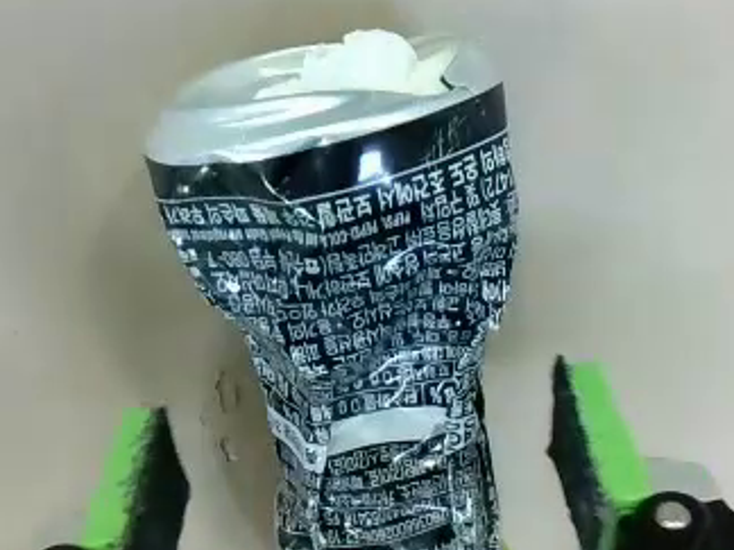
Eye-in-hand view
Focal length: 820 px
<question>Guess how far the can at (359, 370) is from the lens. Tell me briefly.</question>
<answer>Roughly 0.124 m from the viewpoint.</answer>
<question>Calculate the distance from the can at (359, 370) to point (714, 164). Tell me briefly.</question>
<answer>roughly 0.099 m</answer>
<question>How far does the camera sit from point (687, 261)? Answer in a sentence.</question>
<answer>It's roughly 0.179 m from the lens.</answer>
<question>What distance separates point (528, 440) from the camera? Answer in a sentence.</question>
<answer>That's 0.190 m.</answer>
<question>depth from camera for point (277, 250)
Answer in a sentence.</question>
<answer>It's about 0.114 m away.</answer>
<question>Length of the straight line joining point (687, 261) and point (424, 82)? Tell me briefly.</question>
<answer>0.097 m or so.</answer>
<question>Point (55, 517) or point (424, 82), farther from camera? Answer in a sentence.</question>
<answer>It's point (55, 517).</answer>
